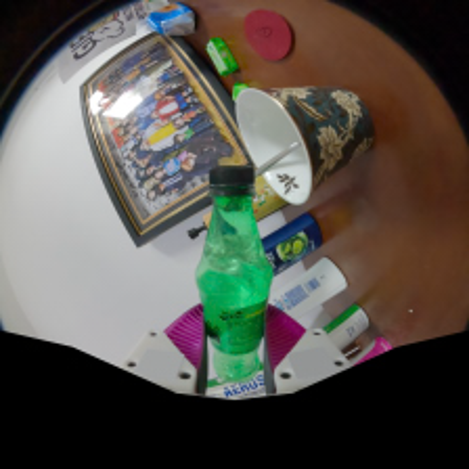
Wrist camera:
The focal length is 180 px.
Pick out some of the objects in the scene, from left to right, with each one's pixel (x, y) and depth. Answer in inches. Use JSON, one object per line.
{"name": "framed group photo", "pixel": [158, 120], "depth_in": 12.8}
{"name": "pink object", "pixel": [185, 331], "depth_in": 4.0}
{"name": "pink object", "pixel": [283, 333], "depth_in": 3.9}
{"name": "white tube", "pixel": [323, 281], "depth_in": 11.8}
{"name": "floral paper cup", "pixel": [329, 126], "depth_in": 3.4}
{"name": "green and white tube", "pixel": [352, 323], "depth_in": 9.8}

